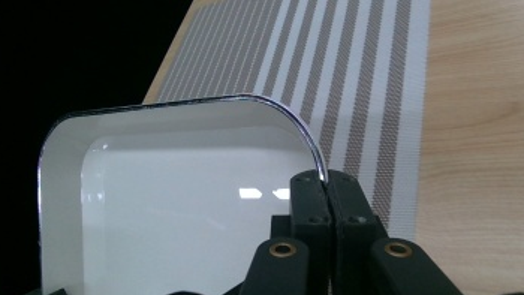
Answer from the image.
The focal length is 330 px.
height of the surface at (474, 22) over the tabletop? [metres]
0.000 m

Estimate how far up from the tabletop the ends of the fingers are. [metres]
0.090 m

